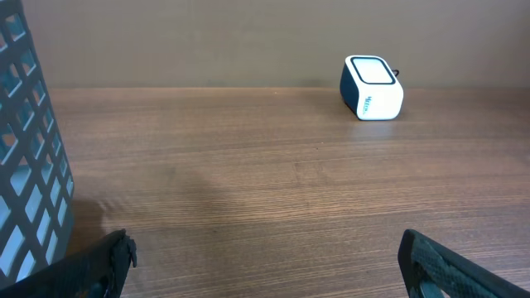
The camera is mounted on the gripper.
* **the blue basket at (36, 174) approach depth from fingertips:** 8.7 cm
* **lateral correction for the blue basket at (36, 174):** left
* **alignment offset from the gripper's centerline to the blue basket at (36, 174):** left: 15.9 cm and down: 2.4 cm
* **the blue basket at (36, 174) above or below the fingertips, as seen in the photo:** above
